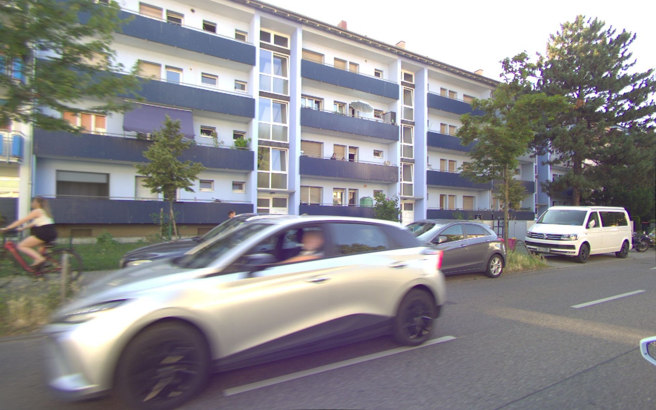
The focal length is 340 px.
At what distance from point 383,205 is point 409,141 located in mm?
9766

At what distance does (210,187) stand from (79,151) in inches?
234

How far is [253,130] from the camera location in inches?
719

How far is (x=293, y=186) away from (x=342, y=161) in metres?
3.69

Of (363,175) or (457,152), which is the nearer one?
(363,175)

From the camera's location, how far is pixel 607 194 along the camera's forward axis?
30627mm

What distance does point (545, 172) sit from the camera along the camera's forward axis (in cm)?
3294

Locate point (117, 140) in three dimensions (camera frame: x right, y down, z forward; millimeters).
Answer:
(-9544, -2853, 15040)

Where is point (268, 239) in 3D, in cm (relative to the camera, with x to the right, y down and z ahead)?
(-87, 44, 471)

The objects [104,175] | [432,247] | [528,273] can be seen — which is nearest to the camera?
[432,247]

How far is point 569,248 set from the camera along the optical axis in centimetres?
1193

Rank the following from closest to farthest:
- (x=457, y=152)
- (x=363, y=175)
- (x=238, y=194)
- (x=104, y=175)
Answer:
(x=104, y=175) → (x=238, y=194) → (x=363, y=175) → (x=457, y=152)

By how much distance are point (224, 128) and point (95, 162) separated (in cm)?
618

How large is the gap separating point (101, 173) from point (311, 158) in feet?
34.5

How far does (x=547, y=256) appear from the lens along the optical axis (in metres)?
13.1

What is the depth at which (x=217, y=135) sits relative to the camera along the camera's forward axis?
18271 mm

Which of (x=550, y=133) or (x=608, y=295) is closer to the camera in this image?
(x=608, y=295)

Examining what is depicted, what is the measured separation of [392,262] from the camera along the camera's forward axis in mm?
3876

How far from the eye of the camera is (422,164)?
24587 millimetres

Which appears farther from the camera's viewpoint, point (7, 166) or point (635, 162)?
point (635, 162)

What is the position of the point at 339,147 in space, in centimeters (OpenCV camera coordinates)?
(59, -383, 2252)

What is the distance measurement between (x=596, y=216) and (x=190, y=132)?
17426mm

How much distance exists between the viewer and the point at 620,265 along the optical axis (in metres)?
10.9
